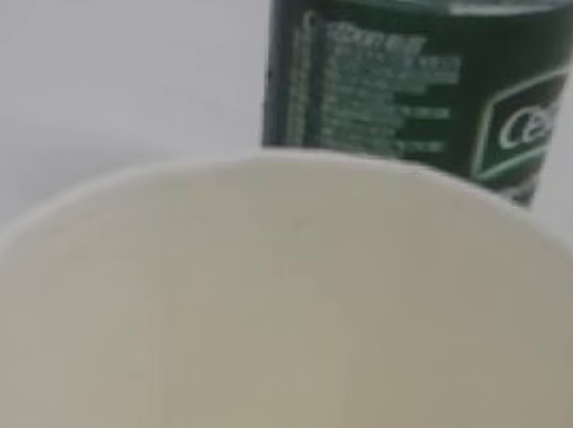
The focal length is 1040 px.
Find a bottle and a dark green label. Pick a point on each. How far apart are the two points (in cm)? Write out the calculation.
Bottle: pixel (427, 5), depth ~ 17.5 cm
Dark green label: pixel (456, 92), depth ~ 18.2 cm
Offset in the image plane ~ 1.4 cm
Depth offset = 18.2 - 17.5 = 0.7 cm
Straight-line distance = sqrt(offset in the image plane**2 + depth offset**2) = sqrt(1.4**2 + 0.7**2) = 1.6 cm
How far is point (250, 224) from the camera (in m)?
0.112
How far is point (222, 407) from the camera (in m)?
0.125
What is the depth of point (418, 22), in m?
0.176
